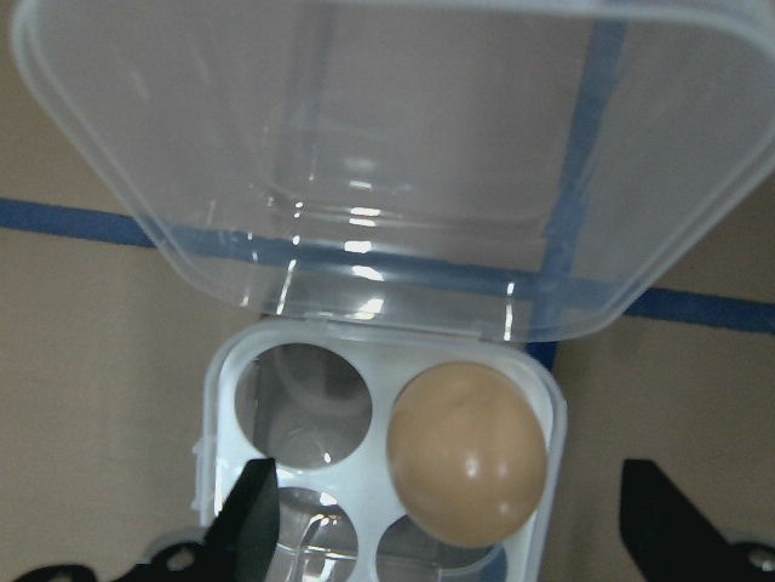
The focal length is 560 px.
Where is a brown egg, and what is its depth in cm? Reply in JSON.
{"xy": [466, 448], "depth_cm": 13.4}
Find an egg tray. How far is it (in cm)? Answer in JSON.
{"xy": [385, 357], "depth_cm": 15.9}
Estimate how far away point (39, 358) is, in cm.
20.1
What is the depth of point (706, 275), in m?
0.19
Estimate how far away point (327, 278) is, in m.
0.19
